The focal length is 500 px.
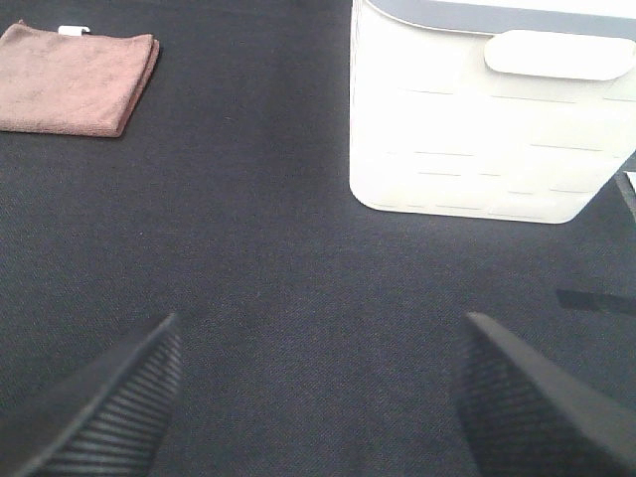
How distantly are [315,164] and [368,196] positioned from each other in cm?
7.5

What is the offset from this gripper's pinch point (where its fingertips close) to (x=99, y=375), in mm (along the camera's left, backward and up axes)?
(38, 34, 5)

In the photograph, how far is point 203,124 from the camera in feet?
1.708

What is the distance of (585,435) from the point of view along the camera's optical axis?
7.0 centimetres

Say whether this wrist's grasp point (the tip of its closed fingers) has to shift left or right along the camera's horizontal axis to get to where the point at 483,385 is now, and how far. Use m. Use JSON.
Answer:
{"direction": "right", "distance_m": 0.034}

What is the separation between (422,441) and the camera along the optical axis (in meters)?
0.333

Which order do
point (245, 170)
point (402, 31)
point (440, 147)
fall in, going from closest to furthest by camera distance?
point (402, 31)
point (440, 147)
point (245, 170)

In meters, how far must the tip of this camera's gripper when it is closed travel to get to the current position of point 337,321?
0.270

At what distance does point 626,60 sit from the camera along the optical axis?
0.312 m

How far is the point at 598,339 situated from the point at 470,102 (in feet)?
0.694

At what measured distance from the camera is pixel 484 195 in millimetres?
430

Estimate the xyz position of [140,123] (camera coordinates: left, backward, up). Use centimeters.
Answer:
(18.3, -51.6, 10.1)

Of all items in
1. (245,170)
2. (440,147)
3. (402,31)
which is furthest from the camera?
(245,170)

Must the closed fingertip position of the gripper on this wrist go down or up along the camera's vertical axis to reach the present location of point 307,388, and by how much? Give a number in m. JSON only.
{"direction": "down", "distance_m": 0.086}

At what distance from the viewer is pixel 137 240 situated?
1.387 feet

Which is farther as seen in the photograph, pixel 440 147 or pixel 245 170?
pixel 245 170

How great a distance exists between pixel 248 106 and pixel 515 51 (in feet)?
1.008

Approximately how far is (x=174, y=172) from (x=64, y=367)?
0.199 metres

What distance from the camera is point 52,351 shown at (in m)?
0.357

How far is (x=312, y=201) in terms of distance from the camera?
1.521 feet

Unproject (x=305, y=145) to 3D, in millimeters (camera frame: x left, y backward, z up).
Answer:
(13, -510, 78)

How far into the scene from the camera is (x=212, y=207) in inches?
17.77

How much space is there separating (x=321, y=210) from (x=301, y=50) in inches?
10.18

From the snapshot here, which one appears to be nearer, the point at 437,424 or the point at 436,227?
the point at 437,424

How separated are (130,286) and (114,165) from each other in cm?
14.1

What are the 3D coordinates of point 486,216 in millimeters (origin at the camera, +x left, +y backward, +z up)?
(-153, -454, 5)

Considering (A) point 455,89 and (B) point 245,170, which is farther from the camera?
(B) point 245,170
